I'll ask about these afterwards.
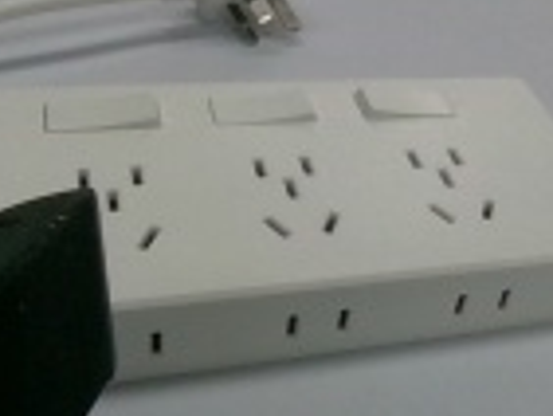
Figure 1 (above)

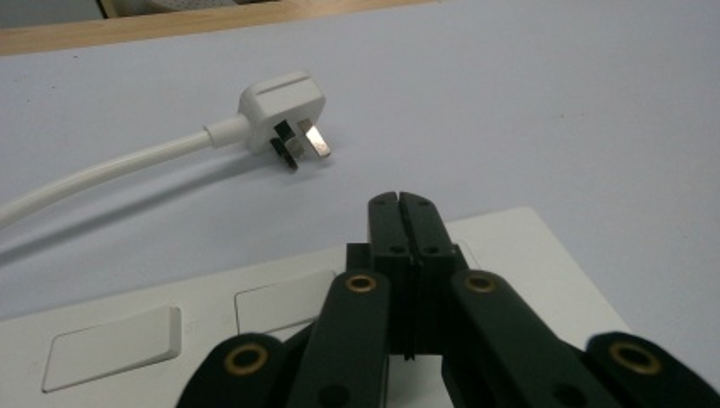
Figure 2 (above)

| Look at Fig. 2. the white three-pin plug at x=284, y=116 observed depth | 16 cm |
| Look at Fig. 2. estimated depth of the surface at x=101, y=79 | 21 cm |
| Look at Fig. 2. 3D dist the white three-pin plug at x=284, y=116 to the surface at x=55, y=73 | 16 cm |
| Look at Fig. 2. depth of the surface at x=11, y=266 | 13 cm |
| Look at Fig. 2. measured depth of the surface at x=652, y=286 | 15 cm |
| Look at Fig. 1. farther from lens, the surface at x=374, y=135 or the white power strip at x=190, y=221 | the surface at x=374, y=135 |
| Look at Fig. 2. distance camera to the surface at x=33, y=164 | 17 cm |
